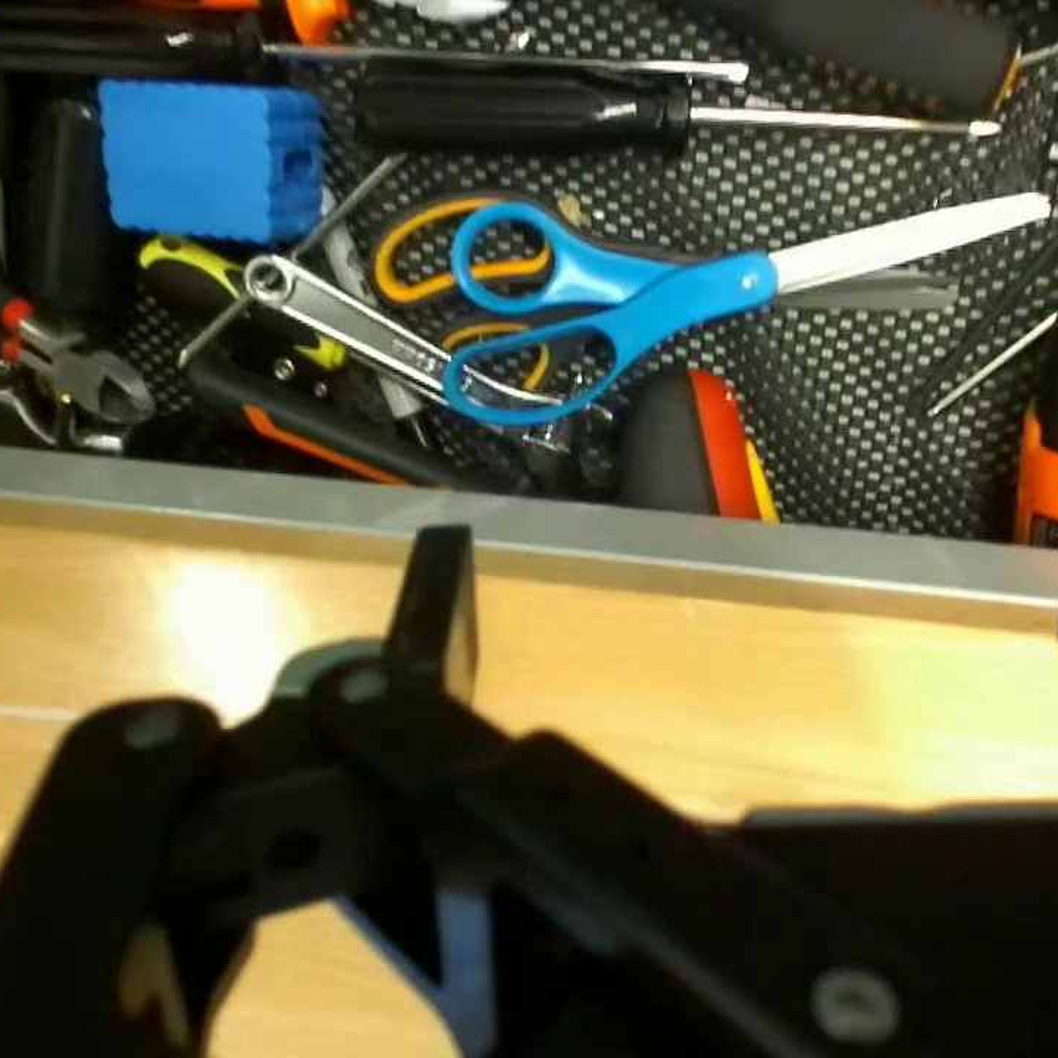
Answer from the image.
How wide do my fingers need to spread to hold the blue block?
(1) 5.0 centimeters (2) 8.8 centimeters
(1)
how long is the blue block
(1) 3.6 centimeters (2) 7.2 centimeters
(2)
